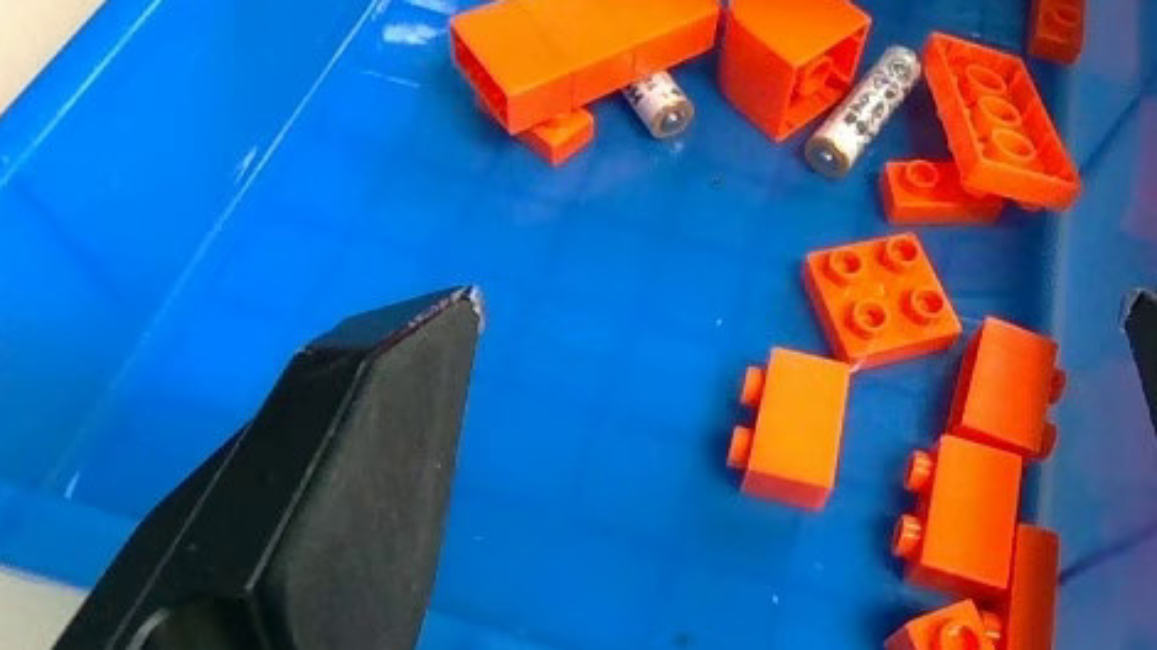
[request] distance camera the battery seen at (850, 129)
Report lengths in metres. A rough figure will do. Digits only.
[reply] 0.25
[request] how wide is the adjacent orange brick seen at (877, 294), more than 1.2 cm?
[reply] yes
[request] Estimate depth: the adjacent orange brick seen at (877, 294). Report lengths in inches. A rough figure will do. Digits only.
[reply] 9
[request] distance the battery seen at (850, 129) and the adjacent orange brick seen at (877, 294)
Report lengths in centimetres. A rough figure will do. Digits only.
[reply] 5
